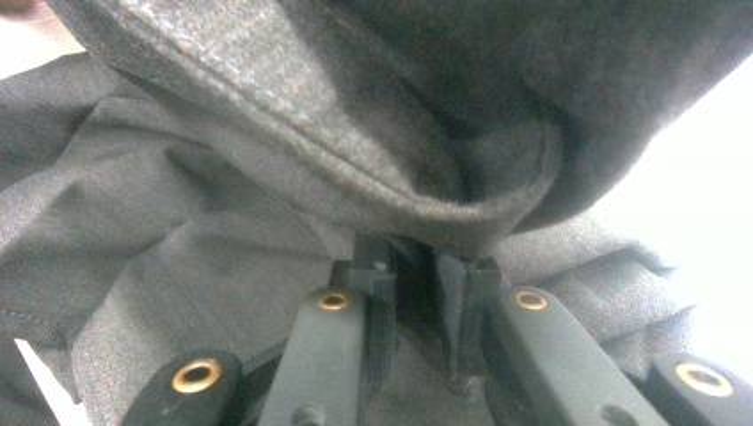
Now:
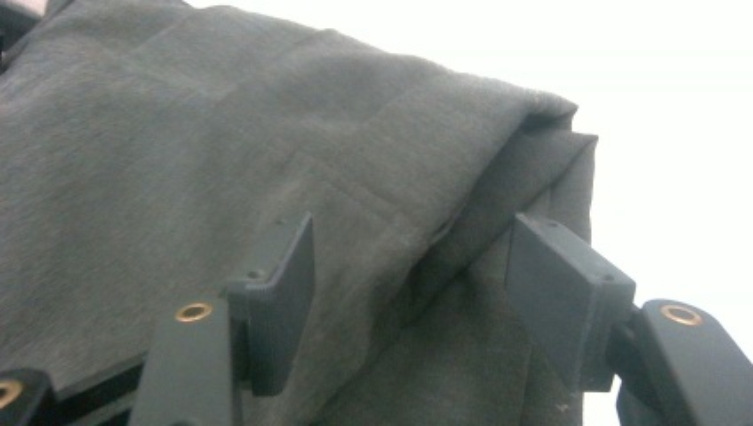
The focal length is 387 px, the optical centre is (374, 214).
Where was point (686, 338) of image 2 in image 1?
on the gripper
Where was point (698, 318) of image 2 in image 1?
on the gripper
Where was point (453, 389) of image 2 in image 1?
out of view
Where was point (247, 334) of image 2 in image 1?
on the gripper
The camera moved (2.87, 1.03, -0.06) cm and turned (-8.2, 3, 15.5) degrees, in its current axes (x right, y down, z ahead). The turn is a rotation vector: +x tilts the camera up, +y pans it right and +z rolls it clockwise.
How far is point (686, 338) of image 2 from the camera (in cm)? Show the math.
In image 1: it moves with the camera, so can't triangulate
Estimated depth ≈ 6.3 cm
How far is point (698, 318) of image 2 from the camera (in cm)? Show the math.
In image 1: it moves with the camera, so can't triangulate
Estimated depth ≈ 6.7 cm
